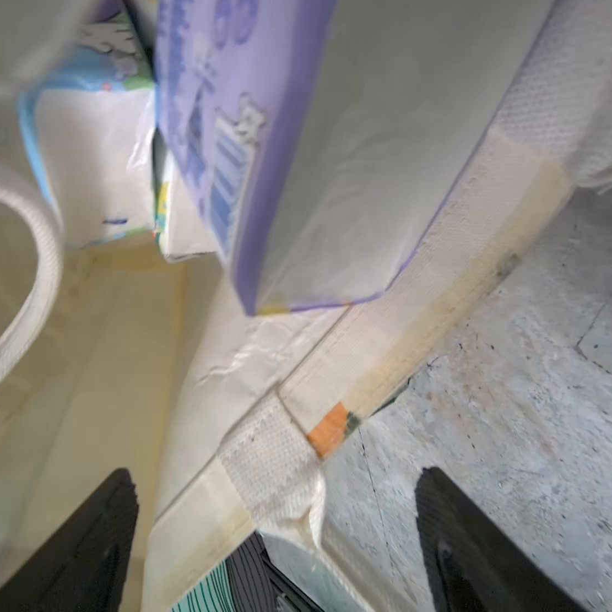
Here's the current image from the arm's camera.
**Question:** vertical offset, wrist-cam image, gripper line to the purple pack at pixel 300,123
Measure in cm. Digits only. Positive means down.
**Answer:** -8.0

**Question:** How far must the end effector move forward until its tips are level with the purple pack at pixel 300,123? Measure in cm. Digits only.
**Answer:** 1.8

**Question:** State the lateral offset of the purple pack at pixel 300,123 with respect to the gripper tips. Measure in cm. Digits only. Count right as positive.
**Answer:** +0.6

